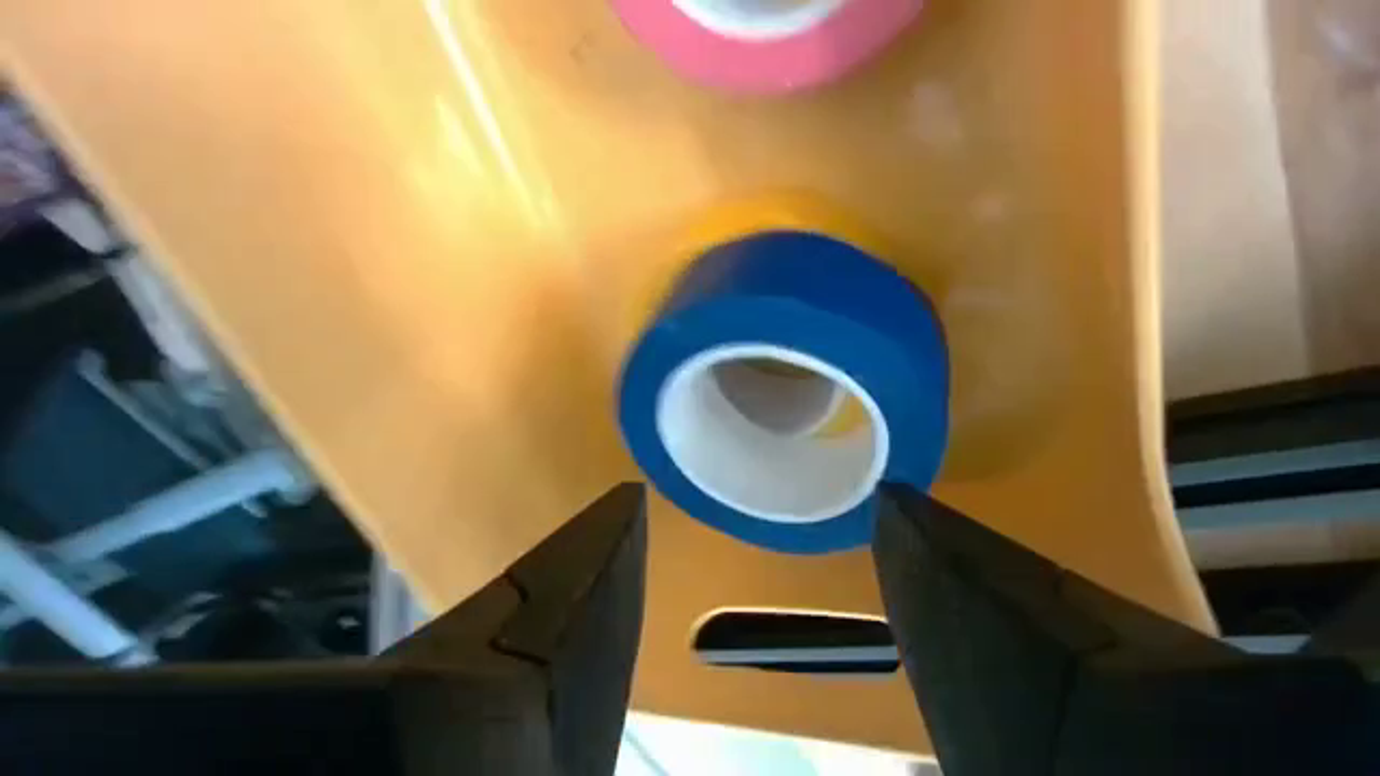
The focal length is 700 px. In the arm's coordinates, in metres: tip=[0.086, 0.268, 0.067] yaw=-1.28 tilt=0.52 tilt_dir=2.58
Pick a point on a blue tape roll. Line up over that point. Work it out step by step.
Blue tape roll: pixel (785, 389)
Going straight down, the gripper lands at: (866, 300)
Offset right in the picture ~ -0.012 m
Offset up in the picture ~ -0.014 m
Picture right, in the arm's axes = (cos(yaw), sin(yaw)) = (cos(-1.28), sin(-1.28)) = (0.287, -0.958)
Picture up, in the arm's axes = (-sin(yaw), cos(yaw)) = (0.958, 0.287)
Move = offset right * picture right + offset up * picture up = -0.012 * (0.287, -0.958) + (-0.014) * (0.958, 0.287) = (-0.017, 0.007) m
New position = tip + move = (0.086, 0.268) + (-0.017, 0.007) = (0.069, 0.275) m
Distance to move = sqrt((-0.017)**2 + 0.007**2) = 0.018 m
Lined up already (within 0.02 m)? 0.018 < 0.02, so yes
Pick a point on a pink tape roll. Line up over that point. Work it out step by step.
Pink tape roll: pixel (766, 33)
Going straight down, the gripper lands at: (866, 300)
Offset right in the picture ~ -0.023 m
Offset up in the picture ~ 0.055 m
Picture right, in the arm's axes = (cos(yaw), sin(yaw)) = (cos(-1.28), sin(-1.28)) = (0.287, -0.958)
Picture up, in the arm's axes = (-sin(yaw), cos(yaw)) = (0.958, 0.287)
Move = offset right * picture right + offset up * picture up = -0.023 * (0.287, -0.958) + 0.055 * (0.958, 0.287) = (0.046, 0.038) m
New position = tip + move = (0.086, 0.268) + (0.046, 0.038) = (0.132, 0.306) m
Distance to move = sqrt(0.046**2 + 0.038**2) = 0.060 m
Lined up already (within 0.02 m)? 0.060 >= 0.02, so no
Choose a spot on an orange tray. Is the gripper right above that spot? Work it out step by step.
Orange tray: pixel (300, 324)
Going straight down, the gripper lands at: (866, 300)
Offset right in the picture ~ -0.090 m
Offset up in the picture ~ 0.012 m, after correcting for the viewing angle (in raw pixels, the point is below the landing spot)
Picture right, in the arm's axes = (cos(yaw), sin(yaw)) = (cos(-1.28), sin(-1.28)) = (0.287, -0.958)
Picture up, in the arm's axes = (-sin(yaw), cos(yaw)) = (0.958, 0.287)
Move = offset right * picture right + offset up * picture up = -0.090 * (0.287, -0.958) + 0.012 * (0.958, 0.287) = (-0.014, 0.090) m
New position = tip + move = (0.086, 0.268) + (-0.014, 0.090) = (0.072, 0.358) m
Distance to move = sqrt((-0.014)**2 + 0.090**2) = 0.091 m
Lined up (within 0.02 m)? 0.091 >= 0.02, so no
